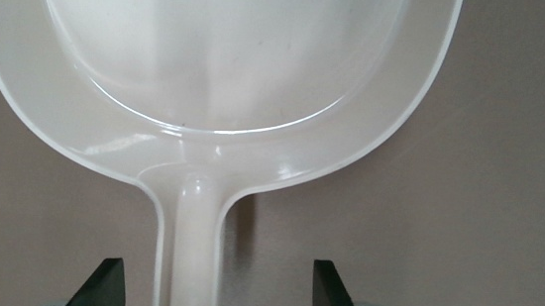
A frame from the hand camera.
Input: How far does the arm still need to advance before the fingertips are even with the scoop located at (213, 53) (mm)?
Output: Estimated 60 mm.
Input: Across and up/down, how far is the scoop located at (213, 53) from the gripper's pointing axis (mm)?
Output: It's 6 mm left and 107 mm up in the gripper's frame.
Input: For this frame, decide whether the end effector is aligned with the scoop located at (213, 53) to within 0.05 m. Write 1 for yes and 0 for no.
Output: 0
